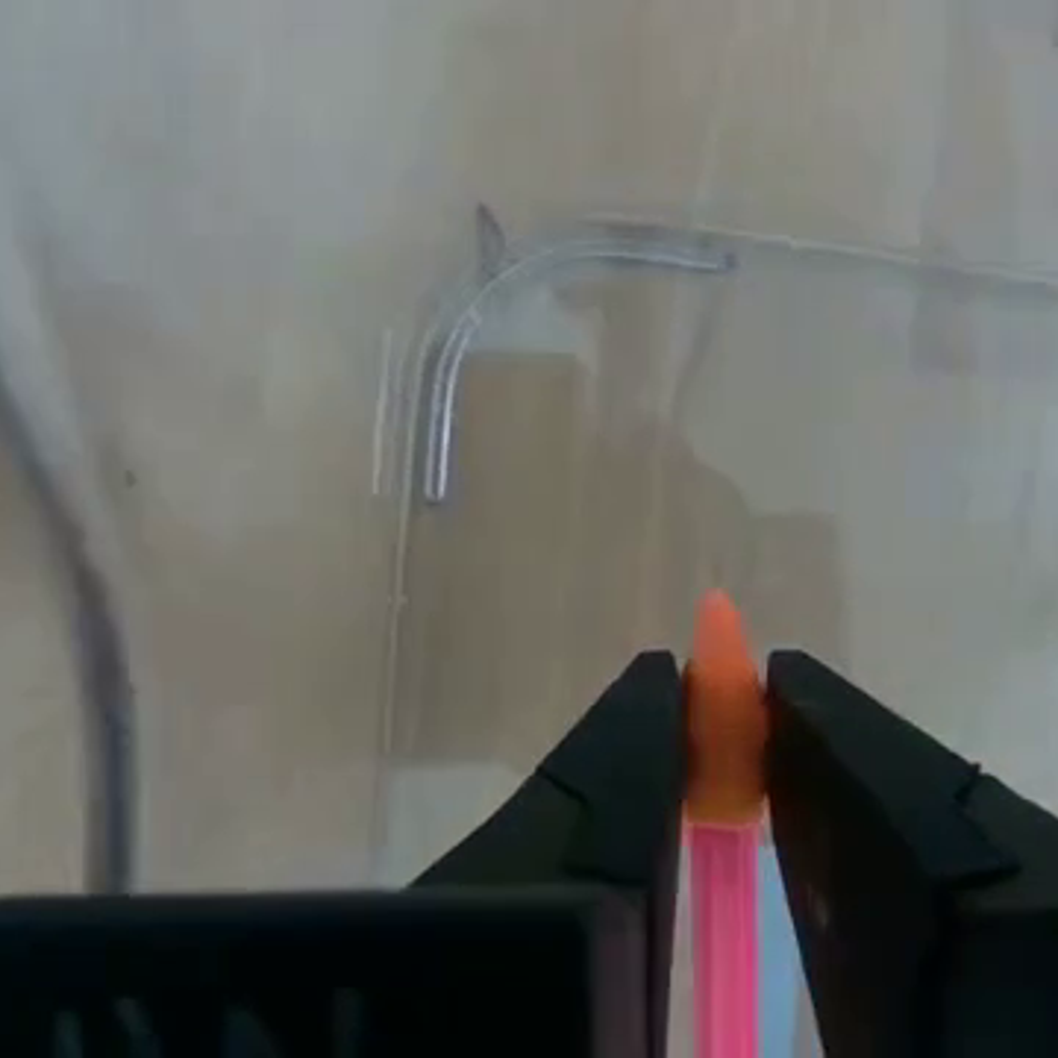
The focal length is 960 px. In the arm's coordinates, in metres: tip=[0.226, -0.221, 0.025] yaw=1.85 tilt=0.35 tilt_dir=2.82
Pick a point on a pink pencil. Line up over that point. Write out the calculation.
Pink pencil: pixel (718, 771)
Spot straight below the gripper: (650, 650)
Error right in the picture ≈ -0.005 m (as if seen from straight overhead; perspective puts the point's pixel right of the landing spot)
Error up in the picture ≈ -0.004 m
Picture right, in the arm's axes = (cos(yaw), sin(yaw)) = (cos(1.85), sin(1.85)) = (-0.276, 0.961)
Picture up, in the arm's axes = (-sin(yaw), cos(yaw)) = (-0.961, -0.276)
Move = error right × picture right + error up × picture up = -0.005 × (-0.276, 0.961) + (-0.004) × (-0.961, -0.276) = (0.005, -0.004) m
Target = tip + move = (0.226, -0.221) + (0.005, -0.004) = (0.231, -0.225) m
Distance to move = √(0.005² + (-0.004)²) = 0.006 m
Lined up before the move (within 0.02 m)? 0.006 < 0.02, so yes
